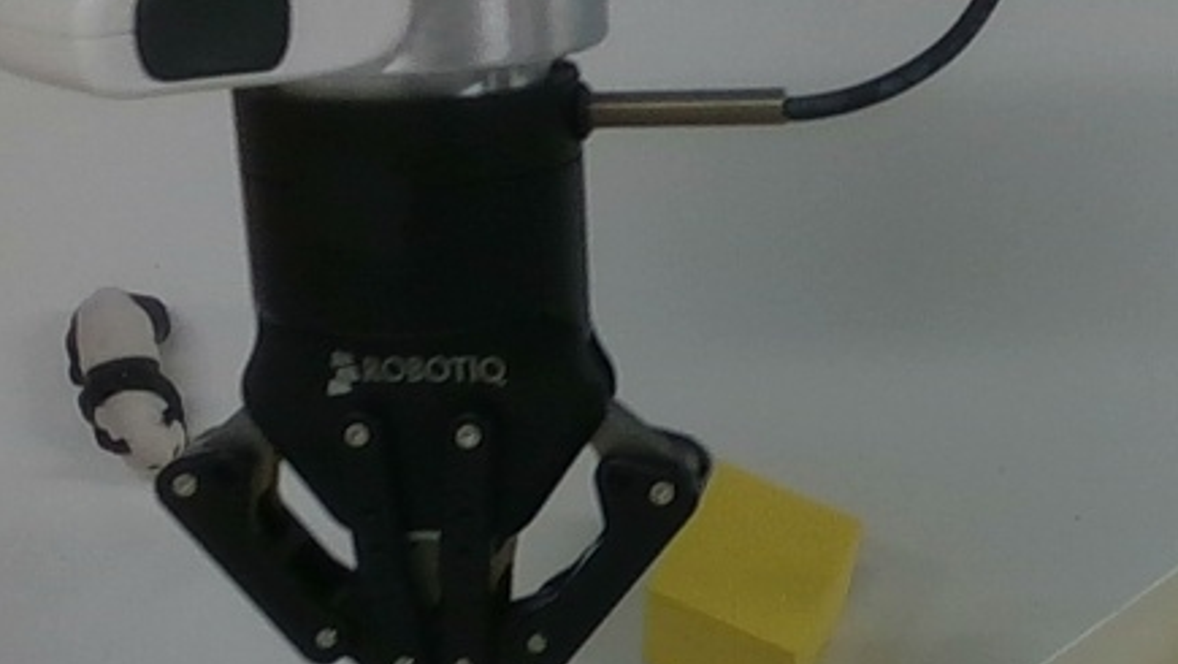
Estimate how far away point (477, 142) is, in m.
0.492
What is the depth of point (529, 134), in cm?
49.9
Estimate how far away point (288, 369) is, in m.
0.537
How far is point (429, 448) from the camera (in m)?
0.538
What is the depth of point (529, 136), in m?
0.499
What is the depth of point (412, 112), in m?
0.530
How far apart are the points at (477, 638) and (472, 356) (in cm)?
6.6
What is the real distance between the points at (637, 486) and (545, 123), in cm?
8.3
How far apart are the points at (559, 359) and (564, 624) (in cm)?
6.2
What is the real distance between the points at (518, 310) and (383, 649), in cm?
9.3
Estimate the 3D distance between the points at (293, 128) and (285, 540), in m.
0.105
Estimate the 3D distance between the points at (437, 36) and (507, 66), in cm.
2.6
